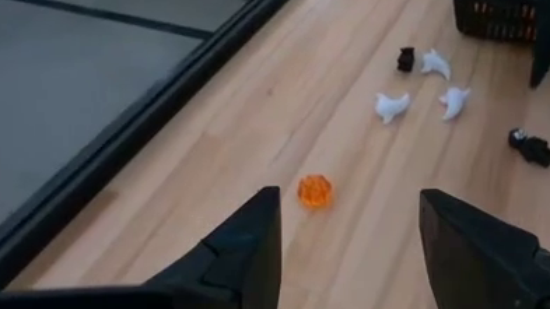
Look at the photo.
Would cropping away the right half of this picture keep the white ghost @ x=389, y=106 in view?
no

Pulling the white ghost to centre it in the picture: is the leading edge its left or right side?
left

